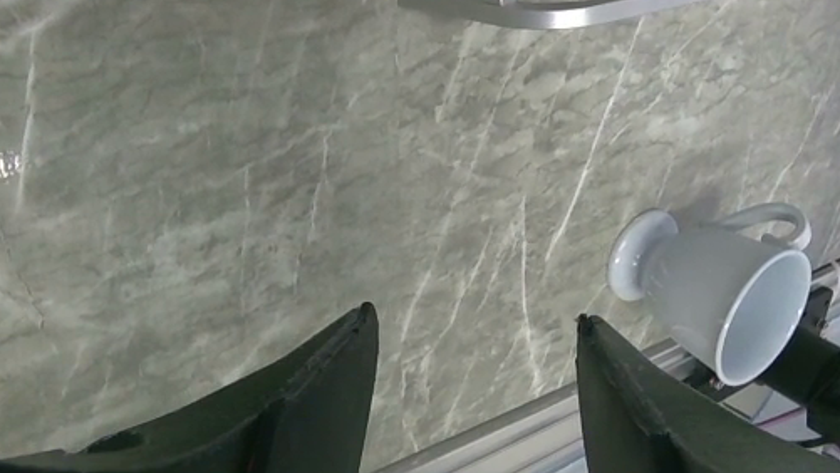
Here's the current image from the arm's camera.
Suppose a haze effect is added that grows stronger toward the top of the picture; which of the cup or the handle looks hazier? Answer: the handle
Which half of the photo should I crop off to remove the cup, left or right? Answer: right
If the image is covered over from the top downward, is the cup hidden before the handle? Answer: no
